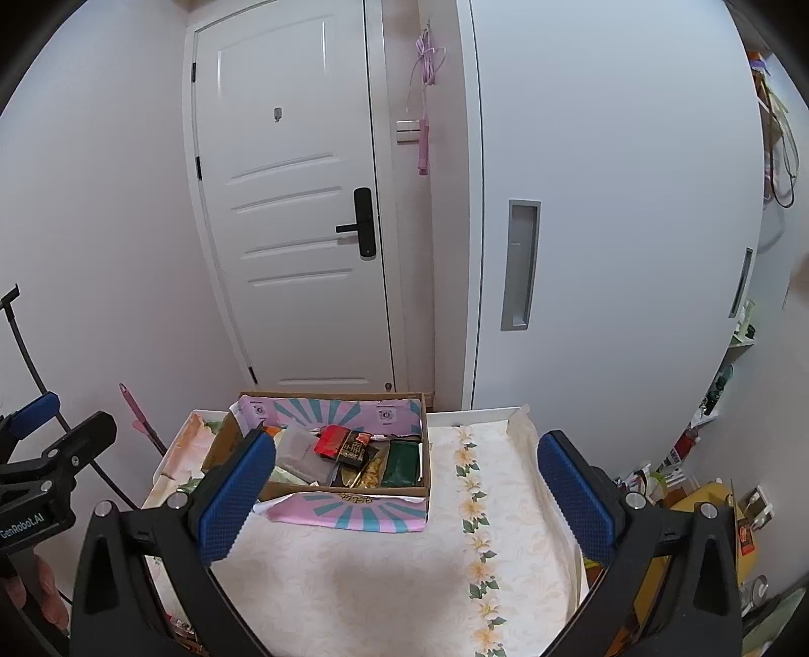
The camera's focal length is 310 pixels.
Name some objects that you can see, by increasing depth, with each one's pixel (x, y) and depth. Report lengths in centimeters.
1. cardboard box: [229, 434], 42.4 cm
2. dark green packet: [402, 468], 44.7 cm
3. white door: [283, 127], 89.6 cm
4. white light switch: [407, 131], 92.0 cm
5. black door handle: [364, 226], 111.0 cm

